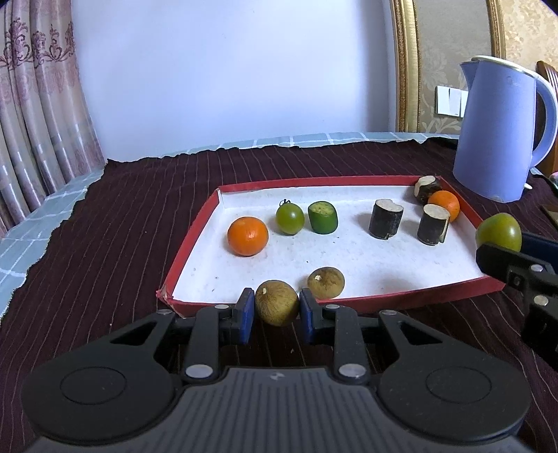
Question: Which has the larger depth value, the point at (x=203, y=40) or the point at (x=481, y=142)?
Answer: point at (x=203, y=40)

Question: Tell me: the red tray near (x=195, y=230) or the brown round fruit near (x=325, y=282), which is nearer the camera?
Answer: brown round fruit

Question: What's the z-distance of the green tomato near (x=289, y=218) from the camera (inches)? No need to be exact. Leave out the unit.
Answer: 11

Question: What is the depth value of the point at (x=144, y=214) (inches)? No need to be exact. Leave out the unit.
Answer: 15

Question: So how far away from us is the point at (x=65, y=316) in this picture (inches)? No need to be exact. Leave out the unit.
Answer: 8

